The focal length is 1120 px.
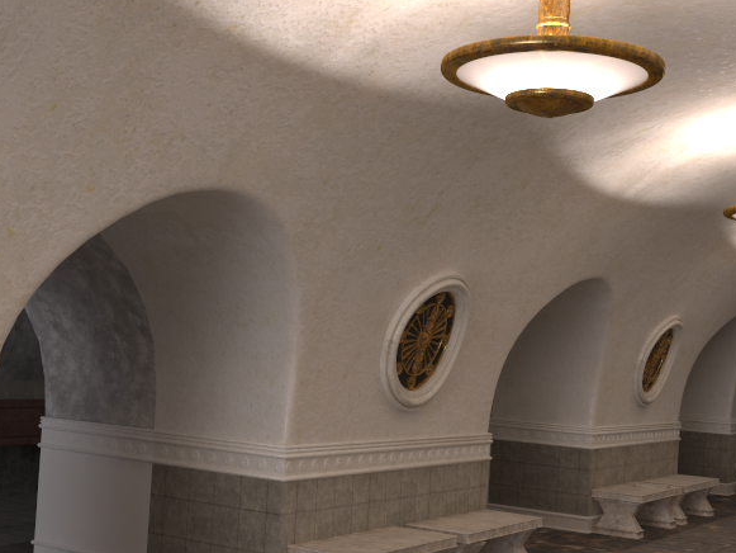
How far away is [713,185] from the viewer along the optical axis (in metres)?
11.2

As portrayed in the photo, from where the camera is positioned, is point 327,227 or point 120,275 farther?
point 120,275

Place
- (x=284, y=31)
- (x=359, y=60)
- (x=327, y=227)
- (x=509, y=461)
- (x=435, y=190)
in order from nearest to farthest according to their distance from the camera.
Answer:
(x=284, y=31) → (x=359, y=60) → (x=327, y=227) → (x=435, y=190) → (x=509, y=461)

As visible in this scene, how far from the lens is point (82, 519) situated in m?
9.08

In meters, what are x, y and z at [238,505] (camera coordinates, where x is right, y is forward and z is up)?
(-0.96, 8.24, -1.69)

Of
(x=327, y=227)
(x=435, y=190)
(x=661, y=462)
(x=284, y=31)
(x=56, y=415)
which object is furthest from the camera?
(x=661, y=462)

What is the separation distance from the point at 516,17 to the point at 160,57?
2146 mm

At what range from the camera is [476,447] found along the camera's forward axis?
34.8ft

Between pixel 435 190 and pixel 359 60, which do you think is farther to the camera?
pixel 435 190

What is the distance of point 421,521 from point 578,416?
4.12 metres

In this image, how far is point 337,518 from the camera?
340 inches

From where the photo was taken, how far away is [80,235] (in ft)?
19.6

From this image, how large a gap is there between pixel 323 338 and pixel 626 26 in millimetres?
3033

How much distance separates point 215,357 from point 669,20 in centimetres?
397

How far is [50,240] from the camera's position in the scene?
5.84m

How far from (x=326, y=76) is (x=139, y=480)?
12.9ft

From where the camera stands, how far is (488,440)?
10.8m

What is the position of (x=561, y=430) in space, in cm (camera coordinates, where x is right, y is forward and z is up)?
(229, 1328, -182)

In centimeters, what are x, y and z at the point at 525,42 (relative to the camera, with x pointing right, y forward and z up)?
(65, 474, 97)

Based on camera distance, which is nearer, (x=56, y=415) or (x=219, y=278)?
(x=219, y=278)

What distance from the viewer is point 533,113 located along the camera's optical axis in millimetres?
5194

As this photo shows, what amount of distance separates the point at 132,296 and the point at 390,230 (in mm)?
2094

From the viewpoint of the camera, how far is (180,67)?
5.70m
